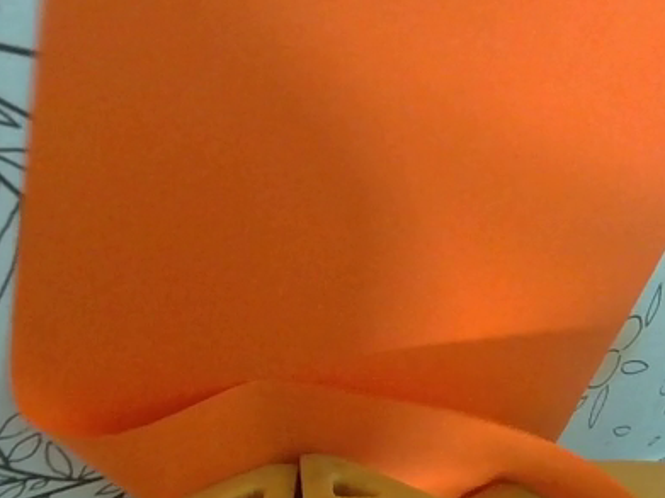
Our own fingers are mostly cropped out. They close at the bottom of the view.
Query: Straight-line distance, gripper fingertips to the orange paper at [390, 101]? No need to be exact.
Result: about 6 cm
